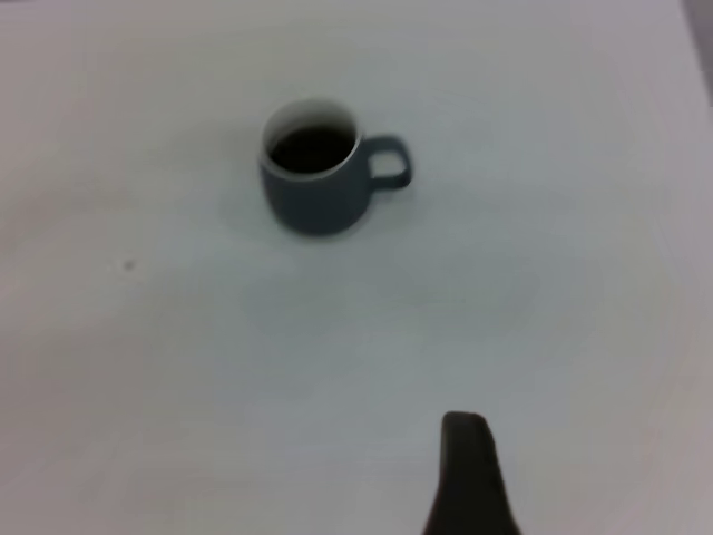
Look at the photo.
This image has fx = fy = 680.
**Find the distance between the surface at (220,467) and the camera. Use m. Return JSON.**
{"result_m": 0.504}

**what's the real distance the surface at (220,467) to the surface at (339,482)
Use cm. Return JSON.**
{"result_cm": 8.9}

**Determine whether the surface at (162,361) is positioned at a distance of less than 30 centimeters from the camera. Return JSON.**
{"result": false}

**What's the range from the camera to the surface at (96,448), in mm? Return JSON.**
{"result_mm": 515}

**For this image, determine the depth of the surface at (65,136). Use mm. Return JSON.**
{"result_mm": 653}

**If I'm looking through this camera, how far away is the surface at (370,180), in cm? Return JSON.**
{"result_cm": 57.4}

